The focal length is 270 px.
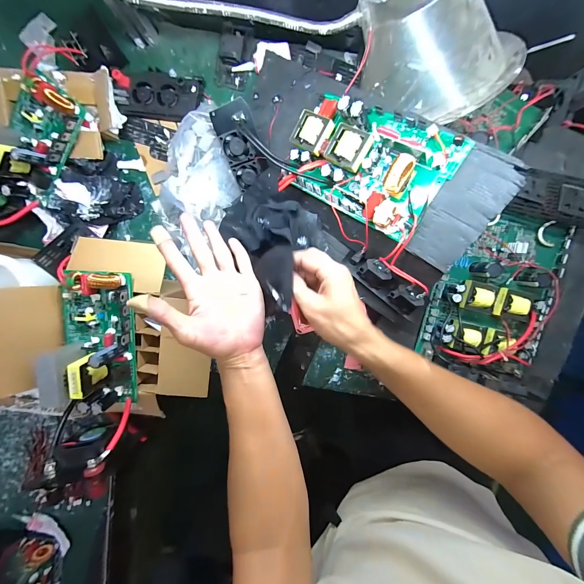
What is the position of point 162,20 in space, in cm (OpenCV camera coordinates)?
(-21.4, -44.7, 43.9)

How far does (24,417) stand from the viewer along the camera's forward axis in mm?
569

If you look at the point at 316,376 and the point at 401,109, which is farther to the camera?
the point at 316,376

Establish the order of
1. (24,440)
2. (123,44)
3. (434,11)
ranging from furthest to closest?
(24,440) → (123,44) → (434,11)

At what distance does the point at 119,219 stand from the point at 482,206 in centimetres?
56.0

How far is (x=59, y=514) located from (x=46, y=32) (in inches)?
37.20

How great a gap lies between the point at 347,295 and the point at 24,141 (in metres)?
0.556

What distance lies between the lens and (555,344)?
44.8 cm

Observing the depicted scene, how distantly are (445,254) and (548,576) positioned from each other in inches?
11.19

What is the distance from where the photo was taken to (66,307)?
0.369 metres

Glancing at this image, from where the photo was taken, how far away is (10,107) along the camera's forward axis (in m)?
0.416

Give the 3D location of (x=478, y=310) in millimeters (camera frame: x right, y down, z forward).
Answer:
(299, 30, 428)

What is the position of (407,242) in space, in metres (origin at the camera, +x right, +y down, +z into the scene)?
(0.142, -0.060, 0.328)

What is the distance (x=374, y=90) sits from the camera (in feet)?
1.146

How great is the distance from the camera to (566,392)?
3.786 feet

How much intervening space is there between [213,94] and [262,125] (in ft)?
0.384

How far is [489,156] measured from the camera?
29.2cm

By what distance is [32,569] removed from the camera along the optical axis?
60.9 centimetres

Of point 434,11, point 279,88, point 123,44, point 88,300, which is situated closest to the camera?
point 434,11

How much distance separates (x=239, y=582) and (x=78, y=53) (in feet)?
2.450

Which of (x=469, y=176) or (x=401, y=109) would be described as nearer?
(x=469, y=176)

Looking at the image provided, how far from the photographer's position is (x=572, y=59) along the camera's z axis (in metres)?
0.457

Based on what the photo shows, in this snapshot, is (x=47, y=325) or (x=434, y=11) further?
(x=47, y=325)
